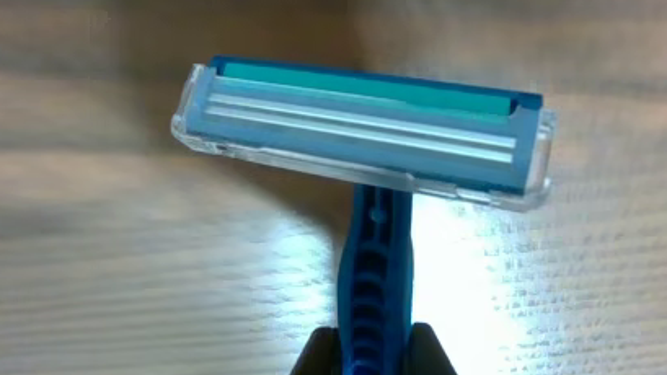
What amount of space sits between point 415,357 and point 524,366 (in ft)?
0.222

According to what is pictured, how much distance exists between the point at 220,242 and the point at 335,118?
0.055m

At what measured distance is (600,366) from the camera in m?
0.133

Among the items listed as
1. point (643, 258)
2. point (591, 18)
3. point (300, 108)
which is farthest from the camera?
point (643, 258)

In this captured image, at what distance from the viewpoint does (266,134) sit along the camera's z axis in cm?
7.5

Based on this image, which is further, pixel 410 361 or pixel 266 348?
pixel 266 348

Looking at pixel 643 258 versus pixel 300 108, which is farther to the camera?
pixel 643 258

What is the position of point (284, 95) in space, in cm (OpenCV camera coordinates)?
(-0.7, -1.3, 7.5)

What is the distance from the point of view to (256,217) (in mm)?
114

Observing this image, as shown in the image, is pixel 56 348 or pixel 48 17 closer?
pixel 48 17

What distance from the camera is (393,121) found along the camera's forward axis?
0.231 ft

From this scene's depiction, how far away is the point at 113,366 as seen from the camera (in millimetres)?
131

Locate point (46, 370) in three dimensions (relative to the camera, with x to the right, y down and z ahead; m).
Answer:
(-0.069, 0.044, 0.132)

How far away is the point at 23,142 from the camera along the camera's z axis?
0.107 m

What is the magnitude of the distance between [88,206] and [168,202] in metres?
0.017

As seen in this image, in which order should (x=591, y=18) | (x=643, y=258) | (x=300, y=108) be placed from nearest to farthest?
(x=300, y=108) → (x=591, y=18) → (x=643, y=258)

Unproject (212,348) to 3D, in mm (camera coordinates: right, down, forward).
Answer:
(-29, 38, 129)

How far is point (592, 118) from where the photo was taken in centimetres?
10.5

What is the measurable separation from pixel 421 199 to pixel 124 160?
62 millimetres

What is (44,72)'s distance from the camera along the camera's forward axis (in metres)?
0.101

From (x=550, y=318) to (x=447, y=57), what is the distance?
0.070 metres

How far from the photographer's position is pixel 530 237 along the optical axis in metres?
0.117

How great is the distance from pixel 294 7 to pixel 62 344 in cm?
9.6
